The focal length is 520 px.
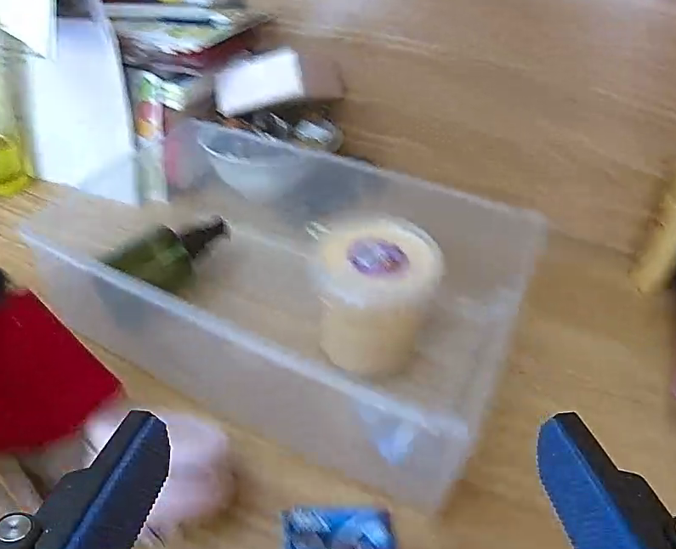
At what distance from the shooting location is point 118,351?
0.281 metres

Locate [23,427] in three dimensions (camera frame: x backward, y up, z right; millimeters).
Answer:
(-176, -60, -126)

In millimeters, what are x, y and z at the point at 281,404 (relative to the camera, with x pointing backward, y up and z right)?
(-223, -57, -25)

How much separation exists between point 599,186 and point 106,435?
0.379 meters

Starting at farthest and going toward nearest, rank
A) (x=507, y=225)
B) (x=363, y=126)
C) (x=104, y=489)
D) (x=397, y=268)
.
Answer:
(x=363, y=126) → (x=507, y=225) → (x=397, y=268) → (x=104, y=489)

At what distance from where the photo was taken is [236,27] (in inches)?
13.96

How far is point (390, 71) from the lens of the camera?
0.395 metres

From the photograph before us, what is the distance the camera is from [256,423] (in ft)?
0.814

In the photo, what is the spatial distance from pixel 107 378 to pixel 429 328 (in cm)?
19.2

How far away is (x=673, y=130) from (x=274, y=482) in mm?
363

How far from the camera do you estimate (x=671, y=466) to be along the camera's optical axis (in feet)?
0.796

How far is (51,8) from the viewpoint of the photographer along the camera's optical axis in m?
0.261

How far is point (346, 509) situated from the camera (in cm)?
22.0

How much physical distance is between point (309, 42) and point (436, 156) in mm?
142

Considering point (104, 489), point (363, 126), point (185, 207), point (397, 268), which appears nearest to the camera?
point (104, 489)

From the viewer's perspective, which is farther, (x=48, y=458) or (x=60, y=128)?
(x=60, y=128)

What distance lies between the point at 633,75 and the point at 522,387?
9.39 inches

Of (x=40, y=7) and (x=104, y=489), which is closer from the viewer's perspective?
(x=104, y=489)

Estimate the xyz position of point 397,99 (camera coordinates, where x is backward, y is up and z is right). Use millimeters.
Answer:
(-406, 141, 47)

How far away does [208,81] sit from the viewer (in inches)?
14.63

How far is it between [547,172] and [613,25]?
0.131 metres

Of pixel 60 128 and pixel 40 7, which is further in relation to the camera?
pixel 60 128

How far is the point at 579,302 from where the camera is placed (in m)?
0.350
